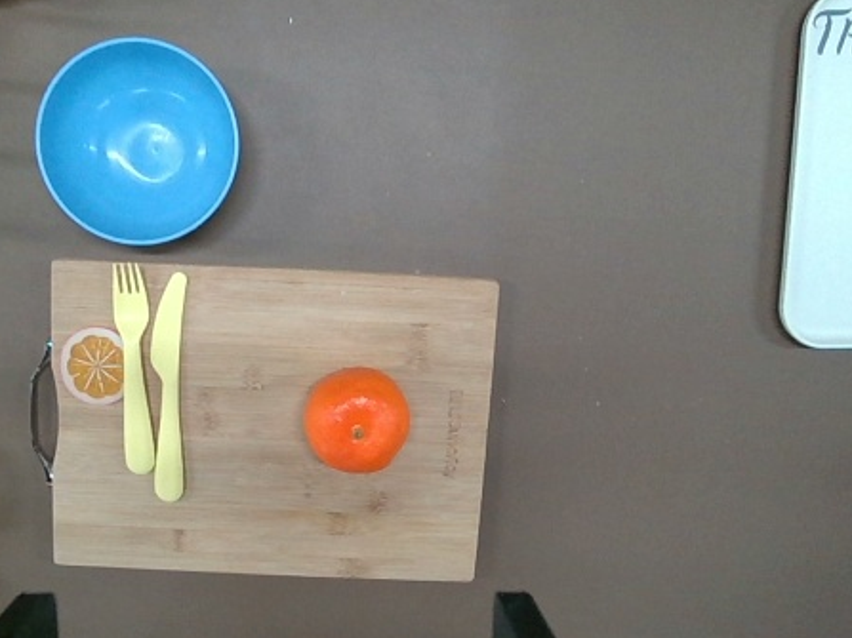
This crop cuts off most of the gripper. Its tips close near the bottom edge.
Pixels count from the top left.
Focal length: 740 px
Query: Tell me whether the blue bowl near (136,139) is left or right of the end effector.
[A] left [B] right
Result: A
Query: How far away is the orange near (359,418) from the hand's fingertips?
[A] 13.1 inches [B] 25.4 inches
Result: A
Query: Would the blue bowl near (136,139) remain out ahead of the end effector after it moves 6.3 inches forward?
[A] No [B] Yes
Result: B
